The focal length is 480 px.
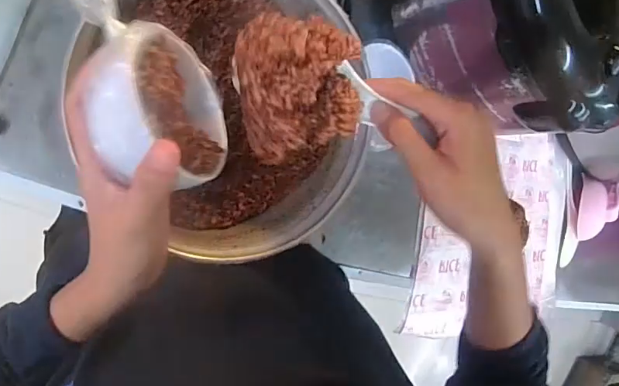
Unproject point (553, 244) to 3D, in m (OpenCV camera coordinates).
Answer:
(0.385, 0.093, 0.676)

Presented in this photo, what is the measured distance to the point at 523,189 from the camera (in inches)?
24.90

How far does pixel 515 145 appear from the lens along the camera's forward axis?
2.005 feet

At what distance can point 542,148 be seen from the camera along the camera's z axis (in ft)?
2.079

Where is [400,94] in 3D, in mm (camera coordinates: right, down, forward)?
(56, -56, 281)

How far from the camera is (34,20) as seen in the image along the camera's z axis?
1.203 ft

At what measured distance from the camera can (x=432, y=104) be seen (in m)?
0.277

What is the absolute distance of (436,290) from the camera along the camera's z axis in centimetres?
58.1

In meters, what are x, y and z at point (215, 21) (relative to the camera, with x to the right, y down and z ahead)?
(-0.078, -0.147, 0.388)

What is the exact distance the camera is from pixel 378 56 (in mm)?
478

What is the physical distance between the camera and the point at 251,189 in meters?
0.439

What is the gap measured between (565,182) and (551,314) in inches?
7.75

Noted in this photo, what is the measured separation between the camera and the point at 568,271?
698 millimetres
